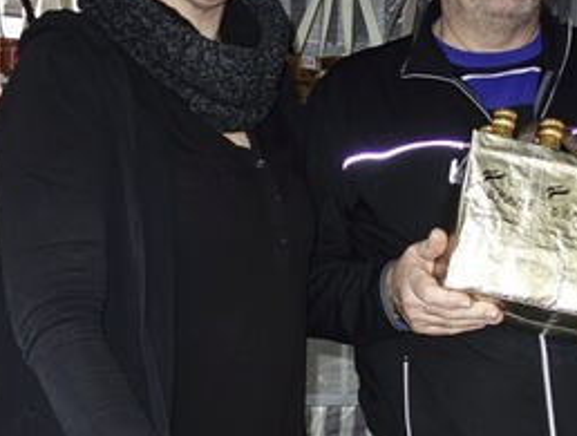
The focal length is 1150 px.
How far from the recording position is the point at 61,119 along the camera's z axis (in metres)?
1.26

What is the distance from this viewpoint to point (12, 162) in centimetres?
123

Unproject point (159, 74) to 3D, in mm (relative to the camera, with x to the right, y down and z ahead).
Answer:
(-146, -163, 1371)

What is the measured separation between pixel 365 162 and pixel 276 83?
35 centimetres

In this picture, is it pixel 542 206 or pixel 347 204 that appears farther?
pixel 347 204

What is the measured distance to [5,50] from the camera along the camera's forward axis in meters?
3.02

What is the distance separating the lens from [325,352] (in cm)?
335

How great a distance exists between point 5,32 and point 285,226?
2.00 metres

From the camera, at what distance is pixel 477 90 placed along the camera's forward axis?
1.84m

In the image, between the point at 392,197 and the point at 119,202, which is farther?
the point at 392,197

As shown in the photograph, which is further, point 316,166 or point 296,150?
point 316,166

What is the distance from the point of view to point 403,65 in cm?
188

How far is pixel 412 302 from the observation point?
1436 mm

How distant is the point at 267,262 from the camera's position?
1400 millimetres

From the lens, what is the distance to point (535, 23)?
1878mm

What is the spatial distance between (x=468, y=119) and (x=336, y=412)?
5.64ft

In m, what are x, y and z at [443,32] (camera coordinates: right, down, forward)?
(0.26, -0.30, 1.91)

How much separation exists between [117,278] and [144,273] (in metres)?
0.03

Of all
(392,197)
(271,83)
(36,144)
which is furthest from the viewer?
(392,197)

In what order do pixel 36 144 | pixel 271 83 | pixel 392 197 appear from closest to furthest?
1. pixel 36 144
2. pixel 271 83
3. pixel 392 197

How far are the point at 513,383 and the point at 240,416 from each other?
49cm

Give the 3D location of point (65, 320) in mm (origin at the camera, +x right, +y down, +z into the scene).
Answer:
(-214, 101, 1135)

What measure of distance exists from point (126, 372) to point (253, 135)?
368 mm
